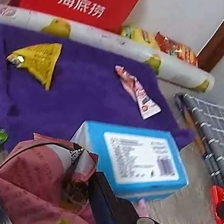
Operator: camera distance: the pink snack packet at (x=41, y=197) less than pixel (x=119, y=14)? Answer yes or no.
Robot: yes
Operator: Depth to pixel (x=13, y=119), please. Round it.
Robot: 24 cm
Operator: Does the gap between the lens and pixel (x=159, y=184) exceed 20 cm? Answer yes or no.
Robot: yes
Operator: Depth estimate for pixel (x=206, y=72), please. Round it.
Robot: 72 cm
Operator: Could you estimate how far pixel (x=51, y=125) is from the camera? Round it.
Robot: 28 cm
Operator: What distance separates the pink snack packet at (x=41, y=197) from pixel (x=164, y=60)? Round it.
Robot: 54 cm
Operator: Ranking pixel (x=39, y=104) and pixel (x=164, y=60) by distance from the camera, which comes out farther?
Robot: pixel (x=164, y=60)
